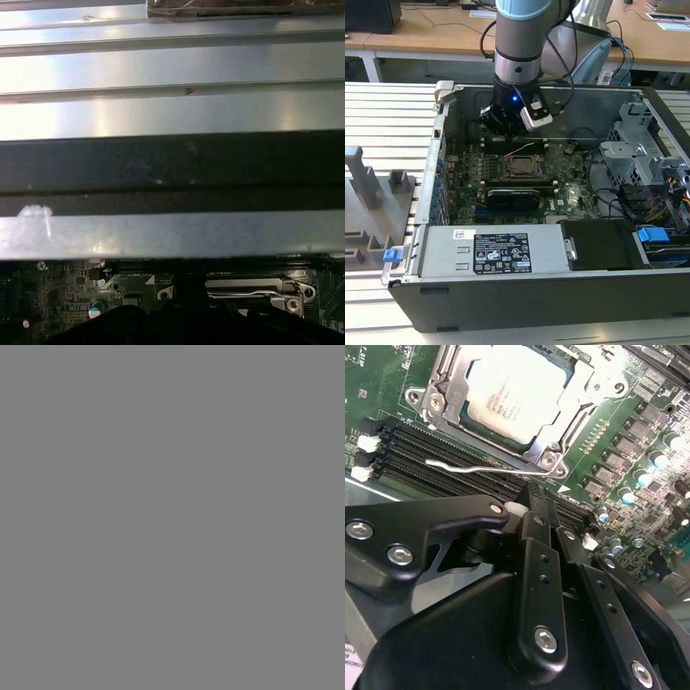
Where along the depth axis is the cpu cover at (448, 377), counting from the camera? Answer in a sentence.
Looking through the camera, the cpu cover at (448, 377) is about 14.2 cm away.

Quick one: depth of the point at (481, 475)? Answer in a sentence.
Looking through the camera, the point at (481, 475) is about 17.8 cm away.

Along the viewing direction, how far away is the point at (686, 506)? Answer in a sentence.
From the lens, the point at (686, 506) is about 19.2 cm away.

